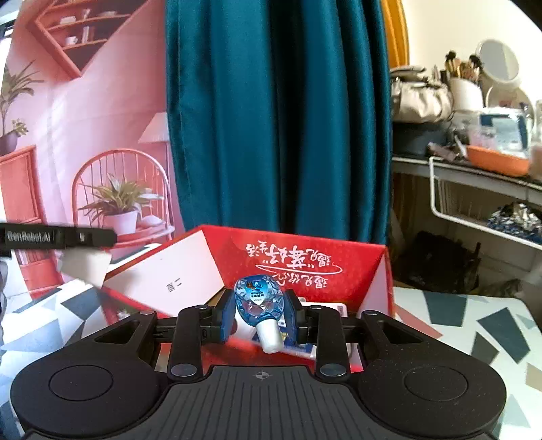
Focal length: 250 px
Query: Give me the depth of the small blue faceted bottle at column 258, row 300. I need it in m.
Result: 0.134
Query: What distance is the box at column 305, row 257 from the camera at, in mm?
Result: 364
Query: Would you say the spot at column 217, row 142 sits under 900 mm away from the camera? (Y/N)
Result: Y
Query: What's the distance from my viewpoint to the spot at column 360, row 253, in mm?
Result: 328
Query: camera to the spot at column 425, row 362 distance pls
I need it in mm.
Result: 51
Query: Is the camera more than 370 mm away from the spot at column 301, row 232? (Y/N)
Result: Y
